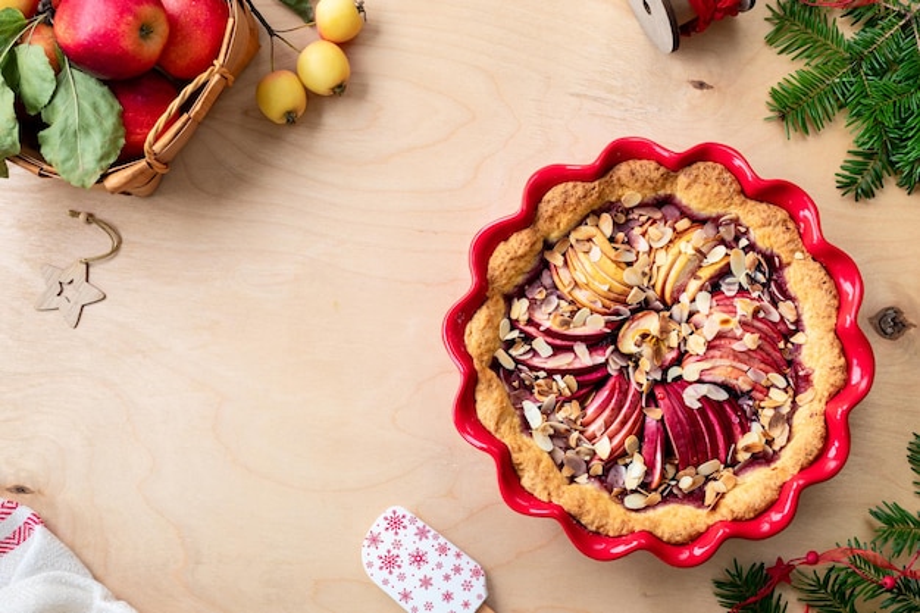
the apple pie at (656, 352) physical width: 24.7 centimeters
width (the red ceramic pie dish at (834, 406)): 27.2 centimeters
range to the golden pie crust at (703, 202): 86.6 centimeters
depth to the red apple slice at (566, 360): 87.0 centimeters
the golden pie crust at (703, 202) measured width: 24.4 centimeters
camera depth of the red apple at (141, 108): 85.4 centimeters
real distance the golden pie crust at (703, 202) to the red apple slice at (566, 360): 13.7 centimeters
